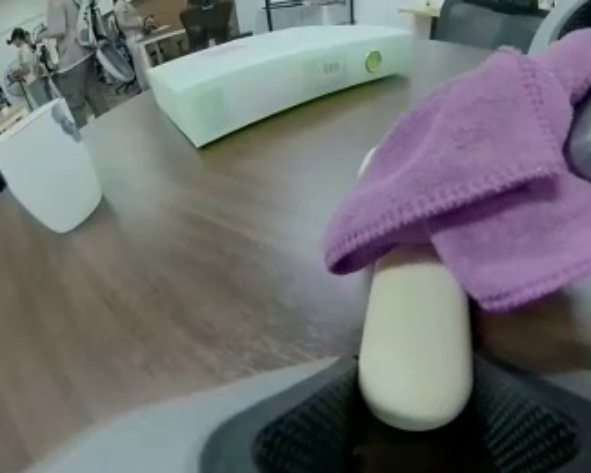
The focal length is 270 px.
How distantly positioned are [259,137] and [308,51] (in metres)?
0.110

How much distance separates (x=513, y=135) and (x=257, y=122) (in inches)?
10.68

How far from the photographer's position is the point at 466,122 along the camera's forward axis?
0.080 m

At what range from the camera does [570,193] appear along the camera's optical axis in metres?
0.062

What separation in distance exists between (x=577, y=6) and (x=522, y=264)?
148 millimetres

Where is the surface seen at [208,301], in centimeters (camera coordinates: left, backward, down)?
(4.8, -15.6, 3.4)

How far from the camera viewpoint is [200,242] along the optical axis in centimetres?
18.9

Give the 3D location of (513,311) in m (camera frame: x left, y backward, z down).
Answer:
(-0.100, -0.100, 0.039)

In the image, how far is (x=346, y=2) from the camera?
2349 millimetres

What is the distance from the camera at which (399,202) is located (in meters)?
0.094

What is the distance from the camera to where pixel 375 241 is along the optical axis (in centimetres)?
10.2

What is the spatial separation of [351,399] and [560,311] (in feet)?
0.372

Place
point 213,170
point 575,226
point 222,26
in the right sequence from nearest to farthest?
point 575,226 < point 213,170 < point 222,26

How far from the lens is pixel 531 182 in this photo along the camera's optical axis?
0.224 feet

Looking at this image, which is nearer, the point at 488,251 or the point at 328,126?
the point at 488,251

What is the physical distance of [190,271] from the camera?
0.173 m

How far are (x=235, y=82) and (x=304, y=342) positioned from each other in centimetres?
24.2

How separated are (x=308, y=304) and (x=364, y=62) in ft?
1.032

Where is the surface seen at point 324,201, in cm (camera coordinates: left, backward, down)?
(-1.9, -18.8, -2.4)

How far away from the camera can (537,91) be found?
0.213 ft

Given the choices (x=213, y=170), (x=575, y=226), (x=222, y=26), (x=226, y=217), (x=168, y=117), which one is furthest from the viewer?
(x=222, y=26)

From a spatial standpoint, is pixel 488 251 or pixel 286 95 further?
pixel 286 95

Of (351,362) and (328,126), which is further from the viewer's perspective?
(328,126)
